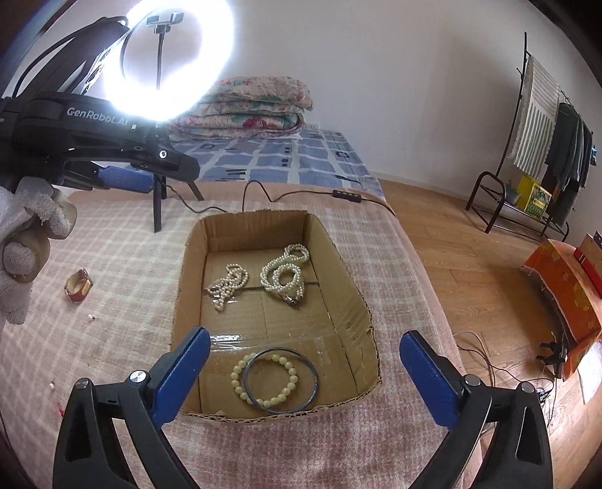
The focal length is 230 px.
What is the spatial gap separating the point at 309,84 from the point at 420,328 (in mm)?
1532

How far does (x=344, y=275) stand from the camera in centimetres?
25.2

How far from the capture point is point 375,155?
4.955 feet

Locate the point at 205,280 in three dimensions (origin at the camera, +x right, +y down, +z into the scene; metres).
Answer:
(-0.130, 0.026, 0.291)

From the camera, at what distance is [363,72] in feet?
3.578

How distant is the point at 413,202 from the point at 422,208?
8.4cm

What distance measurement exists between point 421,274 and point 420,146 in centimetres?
152.2

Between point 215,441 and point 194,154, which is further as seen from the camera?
point 194,154

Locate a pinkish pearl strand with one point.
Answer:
(226, 284)

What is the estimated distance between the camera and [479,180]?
128.3 cm

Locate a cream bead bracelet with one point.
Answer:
(263, 380)

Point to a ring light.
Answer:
(169, 56)

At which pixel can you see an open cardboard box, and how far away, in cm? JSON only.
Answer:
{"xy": [350, 290], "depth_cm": 23.9}

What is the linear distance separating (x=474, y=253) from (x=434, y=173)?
2.754 ft

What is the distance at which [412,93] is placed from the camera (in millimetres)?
1149

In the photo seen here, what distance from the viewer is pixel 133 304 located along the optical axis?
25.0 cm

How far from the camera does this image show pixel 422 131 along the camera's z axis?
1.329 metres

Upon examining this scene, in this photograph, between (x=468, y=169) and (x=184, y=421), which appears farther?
(x=468, y=169)

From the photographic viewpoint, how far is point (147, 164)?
0.112m

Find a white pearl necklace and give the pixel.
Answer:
(284, 271)

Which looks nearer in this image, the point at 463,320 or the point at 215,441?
the point at 215,441

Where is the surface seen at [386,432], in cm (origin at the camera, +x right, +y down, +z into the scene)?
(8.3, 17.0, 17.3)
